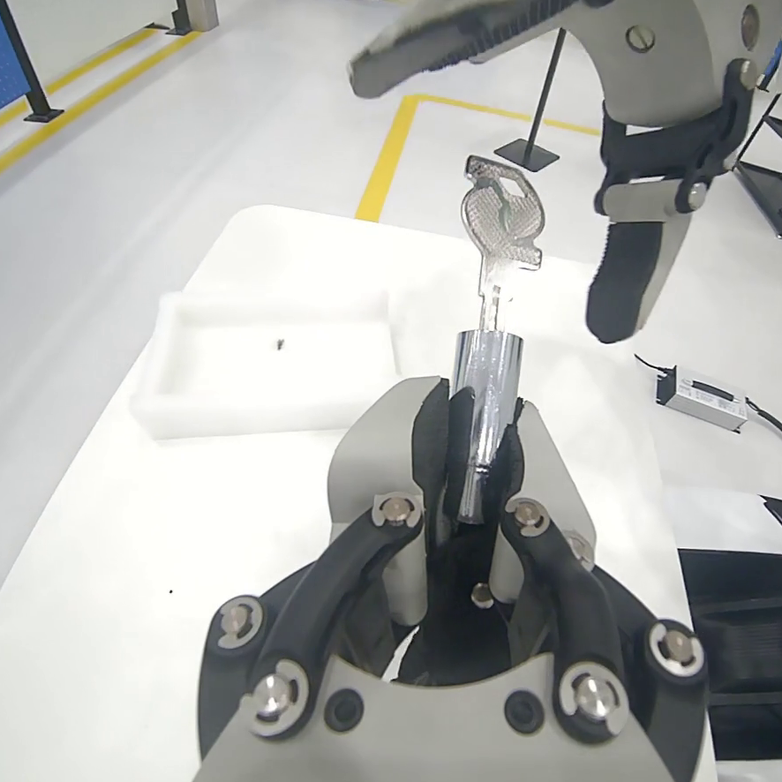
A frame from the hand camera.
[request] Pick the farther one: the silver key at pixel (500,210) or the shallow white foam tray at pixel (229,365).
[reply] It would be the shallow white foam tray.
[request] Please estimate the real-world length of the shallow white foam tray at pixel (229,365), taking its longest visible dimension.
[reply] It's about 25.1 cm long.
